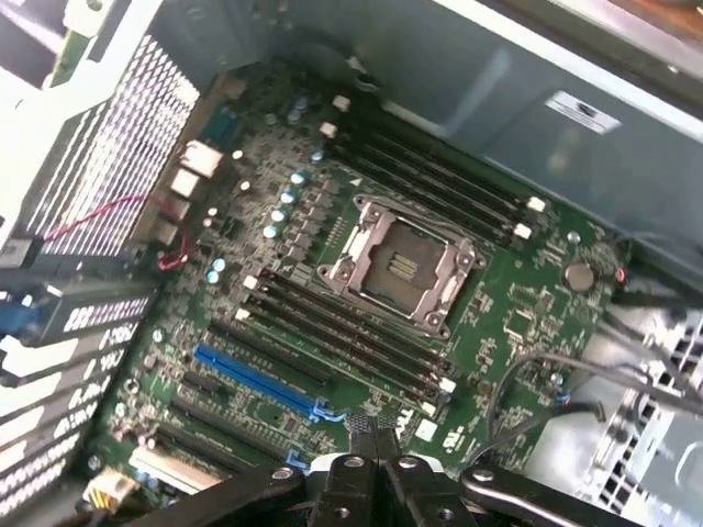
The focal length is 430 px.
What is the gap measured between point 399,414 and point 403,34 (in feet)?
0.785

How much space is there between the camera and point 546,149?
24.8 cm

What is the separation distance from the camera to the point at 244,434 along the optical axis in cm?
30.2

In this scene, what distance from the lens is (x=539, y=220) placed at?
0.309m

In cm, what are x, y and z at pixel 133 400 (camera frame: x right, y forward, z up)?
(-15.5, 30.6, -9.4)

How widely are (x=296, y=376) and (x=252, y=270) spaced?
0.268 feet

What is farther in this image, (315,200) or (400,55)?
(315,200)

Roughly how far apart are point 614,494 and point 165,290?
35.1cm

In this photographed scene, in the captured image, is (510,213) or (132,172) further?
(510,213)

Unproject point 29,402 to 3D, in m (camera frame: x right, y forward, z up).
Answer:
(-0.161, 0.215, -0.067)

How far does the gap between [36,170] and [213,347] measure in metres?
0.178

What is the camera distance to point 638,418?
1.014 ft

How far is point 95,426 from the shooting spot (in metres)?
0.305

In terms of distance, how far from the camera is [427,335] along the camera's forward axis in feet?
1.000

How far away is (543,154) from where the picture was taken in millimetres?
256

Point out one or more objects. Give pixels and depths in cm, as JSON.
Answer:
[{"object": "motherboard", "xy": [516, 318], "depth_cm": 30.8}, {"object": "CPU socket", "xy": [398, 264], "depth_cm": 30.6}]

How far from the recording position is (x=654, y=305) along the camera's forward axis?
0.324 m

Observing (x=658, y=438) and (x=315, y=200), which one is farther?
(x=315, y=200)
